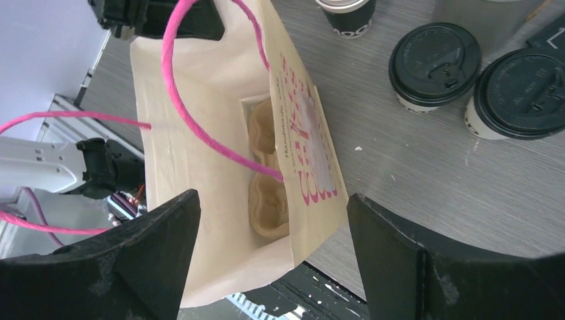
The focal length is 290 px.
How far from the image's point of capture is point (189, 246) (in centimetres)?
13.1

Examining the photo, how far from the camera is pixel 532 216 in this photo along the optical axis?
14.13 inches

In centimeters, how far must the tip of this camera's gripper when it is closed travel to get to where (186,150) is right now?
16.8

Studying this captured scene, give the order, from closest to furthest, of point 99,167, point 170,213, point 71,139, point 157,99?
1. point 170,213
2. point 157,99
3. point 99,167
4. point 71,139

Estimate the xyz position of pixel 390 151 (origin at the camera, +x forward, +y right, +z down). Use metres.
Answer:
(0.420, 0.162, -0.018)

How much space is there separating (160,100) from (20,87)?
0.567 metres

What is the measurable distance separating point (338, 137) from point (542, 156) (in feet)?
0.841

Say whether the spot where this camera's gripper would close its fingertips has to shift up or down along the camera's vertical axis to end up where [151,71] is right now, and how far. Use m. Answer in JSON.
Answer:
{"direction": "up", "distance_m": 0.100}

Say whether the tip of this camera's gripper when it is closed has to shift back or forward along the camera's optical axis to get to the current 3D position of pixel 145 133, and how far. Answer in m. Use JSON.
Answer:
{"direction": "forward", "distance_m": 0.104}

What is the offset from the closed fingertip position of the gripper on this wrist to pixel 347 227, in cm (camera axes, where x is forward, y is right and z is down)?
(28.5, 10.6, 7.8)

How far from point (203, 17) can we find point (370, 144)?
11.75 inches

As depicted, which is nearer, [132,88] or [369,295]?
[369,295]

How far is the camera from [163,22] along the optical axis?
0.638 ft

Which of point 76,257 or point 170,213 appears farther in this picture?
point 170,213

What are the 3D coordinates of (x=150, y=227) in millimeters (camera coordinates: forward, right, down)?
(95, -43, 21)

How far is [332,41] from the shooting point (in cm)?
45.9

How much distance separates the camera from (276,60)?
20.1 centimetres

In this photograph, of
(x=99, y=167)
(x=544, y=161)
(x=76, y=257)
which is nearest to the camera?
(x=76, y=257)

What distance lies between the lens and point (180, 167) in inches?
10.93

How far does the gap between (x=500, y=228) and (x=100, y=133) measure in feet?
2.404

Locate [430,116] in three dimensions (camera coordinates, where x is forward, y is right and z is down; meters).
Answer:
(0.405, 0.213, -0.067)

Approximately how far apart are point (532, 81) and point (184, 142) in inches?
13.43

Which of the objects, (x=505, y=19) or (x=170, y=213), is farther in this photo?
(x=505, y=19)

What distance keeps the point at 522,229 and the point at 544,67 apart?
8.09 inches

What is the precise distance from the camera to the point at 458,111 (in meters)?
0.393

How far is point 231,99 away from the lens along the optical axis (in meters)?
0.382

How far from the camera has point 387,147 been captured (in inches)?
16.60
